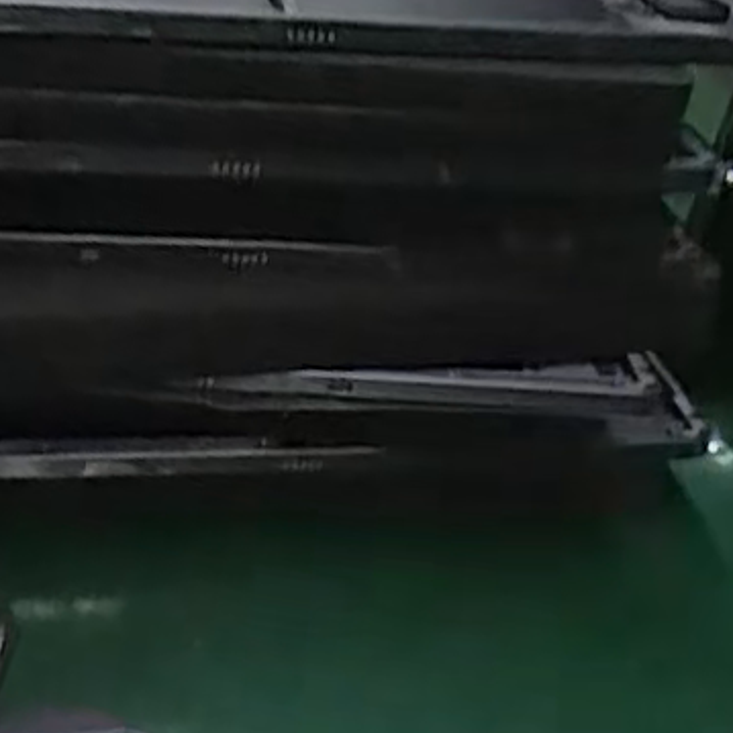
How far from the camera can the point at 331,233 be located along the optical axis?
33.3 cm

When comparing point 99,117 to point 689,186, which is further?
point 689,186

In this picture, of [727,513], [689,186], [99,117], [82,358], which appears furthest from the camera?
[727,513]

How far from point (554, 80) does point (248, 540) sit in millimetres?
152

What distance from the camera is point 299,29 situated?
295 millimetres

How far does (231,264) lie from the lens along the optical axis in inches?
13.20

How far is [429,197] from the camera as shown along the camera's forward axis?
32.8 centimetres

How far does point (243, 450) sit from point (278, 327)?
0.125 ft

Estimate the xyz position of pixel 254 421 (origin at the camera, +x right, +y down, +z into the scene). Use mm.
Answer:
(-30, 15, 343)

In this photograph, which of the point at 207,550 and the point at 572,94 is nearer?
the point at 572,94

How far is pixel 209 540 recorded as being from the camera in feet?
1.209

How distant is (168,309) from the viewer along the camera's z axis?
0.323 metres

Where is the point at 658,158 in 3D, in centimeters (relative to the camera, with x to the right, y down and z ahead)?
(7.4, -5.3, 33.9)

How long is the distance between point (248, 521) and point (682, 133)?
0.518ft

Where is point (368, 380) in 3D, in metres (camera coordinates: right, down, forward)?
(0.000, 0.004, 0.341)

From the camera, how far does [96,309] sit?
315 mm

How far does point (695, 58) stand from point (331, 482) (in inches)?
5.76

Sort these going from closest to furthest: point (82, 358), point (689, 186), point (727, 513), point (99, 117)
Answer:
point (99, 117), point (82, 358), point (689, 186), point (727, 513)

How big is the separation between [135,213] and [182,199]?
0.012 meters

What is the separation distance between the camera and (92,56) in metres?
0.279

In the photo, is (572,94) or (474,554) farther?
(474,554)

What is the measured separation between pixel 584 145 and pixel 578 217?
2.1 cm

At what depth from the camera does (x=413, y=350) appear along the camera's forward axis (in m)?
0.341
